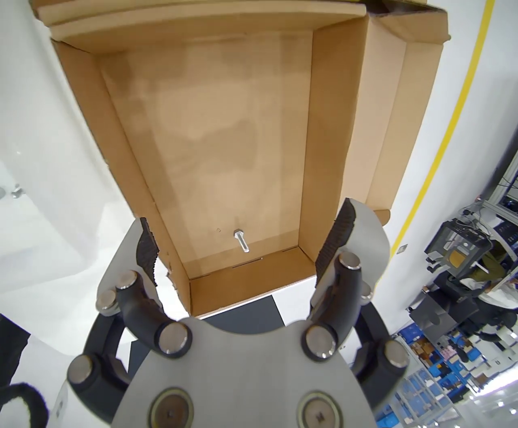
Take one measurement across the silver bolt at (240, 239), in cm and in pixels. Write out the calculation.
Physical size: about 3.4 cm
Edge pixels: (237, 229), (244, 252)
Apparent size = sqrt((244 - 237)^2 + (252 - 229)^2) = 24 px
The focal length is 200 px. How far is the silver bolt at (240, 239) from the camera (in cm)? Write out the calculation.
Depth = focal length * physical size / apparent size = 200 * 3.4 / 24 = 28.3 cm
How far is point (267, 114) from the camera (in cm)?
21.7
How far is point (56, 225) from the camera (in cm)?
21.6
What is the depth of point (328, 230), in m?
0.267
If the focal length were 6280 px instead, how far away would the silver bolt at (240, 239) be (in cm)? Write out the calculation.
Depth = focal length * physical size / apparent size = 6280 * 3.4 / 24 = 889.7 cm
